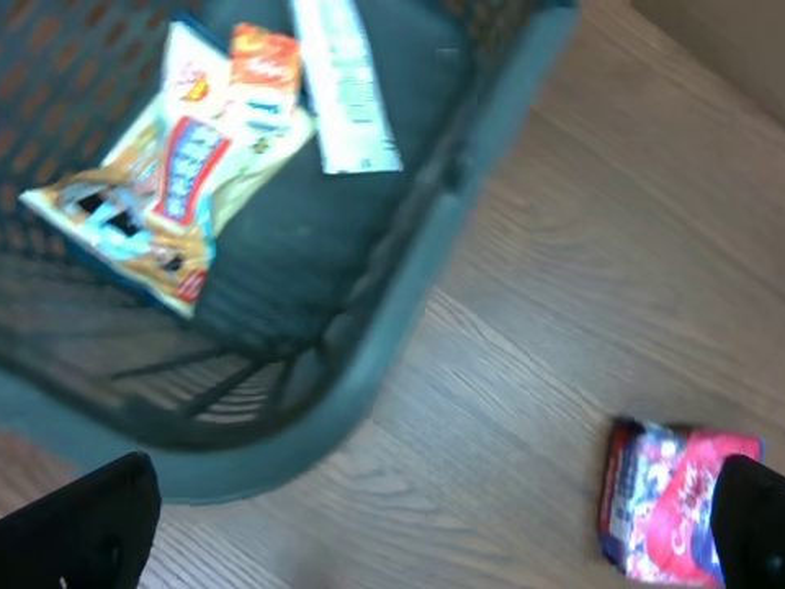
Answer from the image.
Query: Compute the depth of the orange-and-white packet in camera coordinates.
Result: 41.1 cm
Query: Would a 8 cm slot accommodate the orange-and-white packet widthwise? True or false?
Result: true
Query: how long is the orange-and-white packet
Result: 7.8 cm
